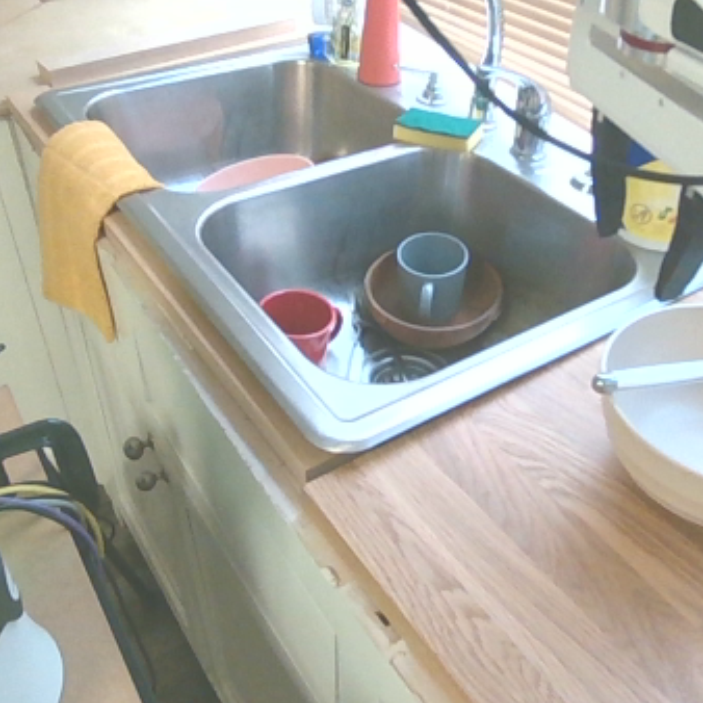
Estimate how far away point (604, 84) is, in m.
0.528
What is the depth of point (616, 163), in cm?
55.9
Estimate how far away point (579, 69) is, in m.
0.557
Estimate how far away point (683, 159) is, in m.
0.458
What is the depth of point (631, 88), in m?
0.497
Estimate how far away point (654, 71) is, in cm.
47.4
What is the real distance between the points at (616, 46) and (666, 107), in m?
0.067
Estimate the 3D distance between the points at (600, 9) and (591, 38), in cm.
2.3
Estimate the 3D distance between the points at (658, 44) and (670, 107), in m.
0.035
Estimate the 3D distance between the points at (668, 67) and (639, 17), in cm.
4.0
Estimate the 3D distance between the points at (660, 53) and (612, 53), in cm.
6.6
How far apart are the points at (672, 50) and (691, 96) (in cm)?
2.9
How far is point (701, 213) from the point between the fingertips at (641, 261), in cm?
9.5
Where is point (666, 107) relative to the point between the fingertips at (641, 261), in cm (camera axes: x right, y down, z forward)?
-1.9, -8.3, -9.7
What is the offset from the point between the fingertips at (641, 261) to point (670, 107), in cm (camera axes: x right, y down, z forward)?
-1.8, -8.2, -10.1
